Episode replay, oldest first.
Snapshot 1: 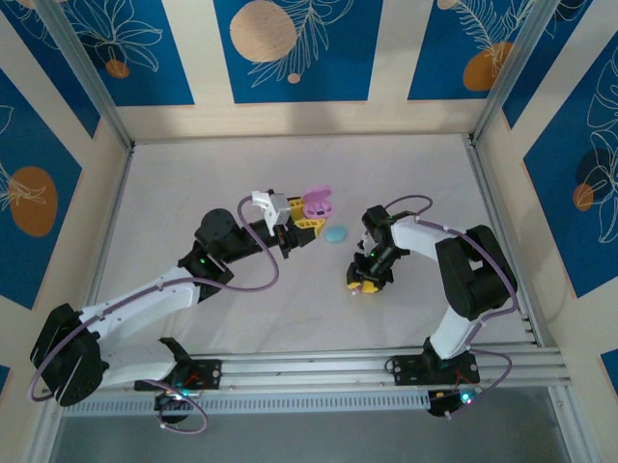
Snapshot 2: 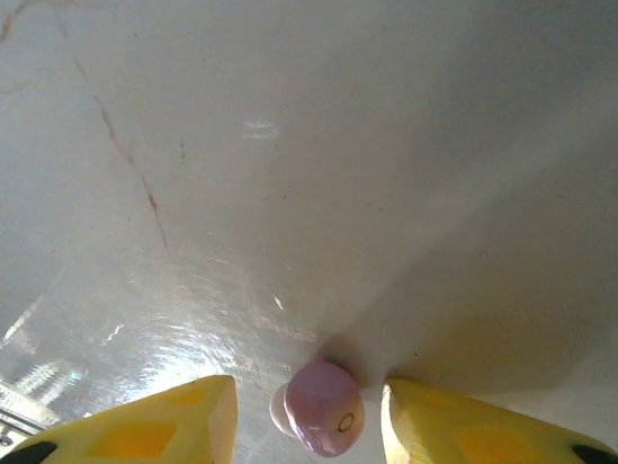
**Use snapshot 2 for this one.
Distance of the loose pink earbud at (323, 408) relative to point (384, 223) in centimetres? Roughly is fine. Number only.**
4

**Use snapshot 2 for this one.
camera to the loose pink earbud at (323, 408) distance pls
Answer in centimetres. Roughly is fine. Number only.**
9

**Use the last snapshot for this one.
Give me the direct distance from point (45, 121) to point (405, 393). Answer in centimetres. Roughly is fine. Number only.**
8

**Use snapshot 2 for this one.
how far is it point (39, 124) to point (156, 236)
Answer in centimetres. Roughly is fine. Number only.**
3

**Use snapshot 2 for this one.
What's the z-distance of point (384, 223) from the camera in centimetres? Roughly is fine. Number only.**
6

